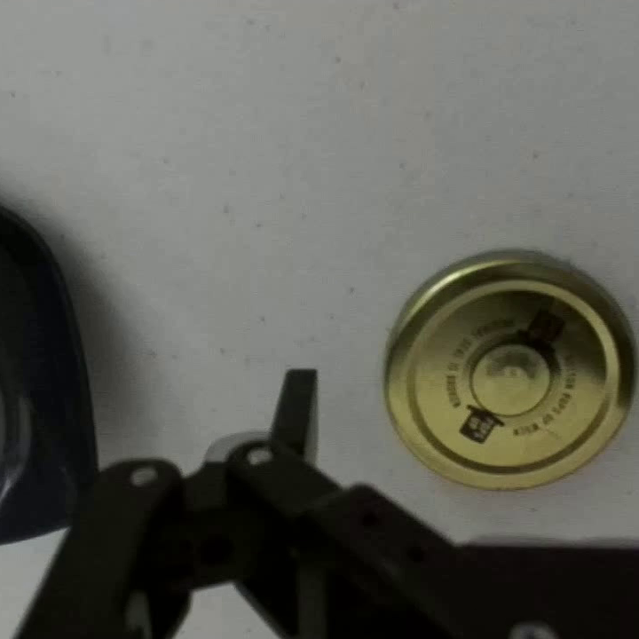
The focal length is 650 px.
Is a small rightward camera yaw a good way to centre the gold metal lid? yes
If the camera panned left, would the gold metal lid's distance from the centre of the view grow? yes
